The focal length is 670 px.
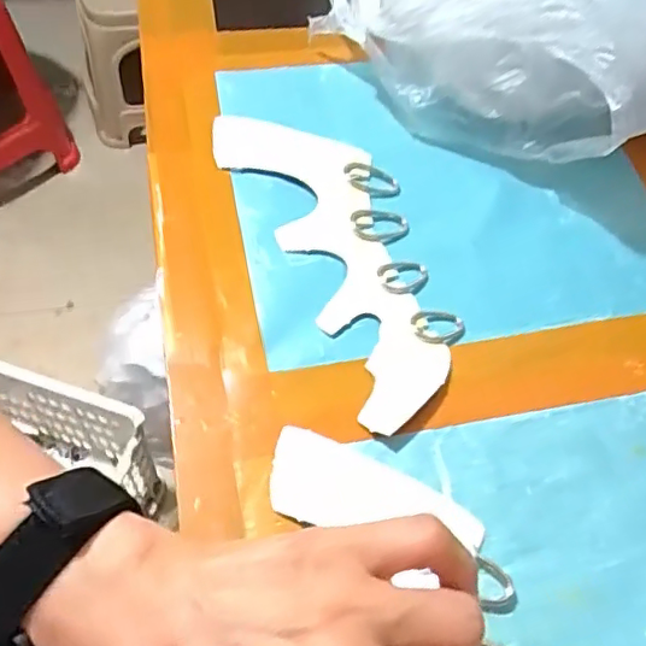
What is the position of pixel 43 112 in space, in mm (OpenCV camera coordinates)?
(-511, -385, 1234)

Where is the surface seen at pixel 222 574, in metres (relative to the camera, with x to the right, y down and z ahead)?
(-0.033, 0.083, 0.223)

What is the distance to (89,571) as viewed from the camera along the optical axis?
0.724 ft

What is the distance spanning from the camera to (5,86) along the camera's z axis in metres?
1.363

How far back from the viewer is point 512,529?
0.295 meters

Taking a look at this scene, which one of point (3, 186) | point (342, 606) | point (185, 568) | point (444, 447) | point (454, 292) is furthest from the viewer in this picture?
point (3, 186)

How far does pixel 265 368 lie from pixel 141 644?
146 millimetres

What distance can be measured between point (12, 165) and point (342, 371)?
1.219 metres

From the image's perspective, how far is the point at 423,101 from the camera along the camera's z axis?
39.8 cm

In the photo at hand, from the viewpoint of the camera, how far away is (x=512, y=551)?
11.42 inches

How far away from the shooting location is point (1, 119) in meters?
1.405

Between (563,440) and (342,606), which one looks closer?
(342,606)

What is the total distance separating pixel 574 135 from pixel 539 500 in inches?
8.16

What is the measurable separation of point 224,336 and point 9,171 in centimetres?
116.5

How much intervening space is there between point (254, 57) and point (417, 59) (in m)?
0.115

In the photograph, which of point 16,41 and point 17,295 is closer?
point 16,41

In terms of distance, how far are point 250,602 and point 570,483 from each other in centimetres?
16.9

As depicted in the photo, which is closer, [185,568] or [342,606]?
[342,606]

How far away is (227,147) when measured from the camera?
1.308 feet

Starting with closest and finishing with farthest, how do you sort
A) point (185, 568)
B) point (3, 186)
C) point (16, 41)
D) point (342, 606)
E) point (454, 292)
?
point (342, 606), point (185, 568), point (454, 292), point (16, 41), point (3, 186)

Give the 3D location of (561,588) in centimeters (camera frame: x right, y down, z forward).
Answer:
(10.0, 11.2, 28.3)

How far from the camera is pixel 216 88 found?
1.419ft

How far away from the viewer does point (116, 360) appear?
970 millimetres
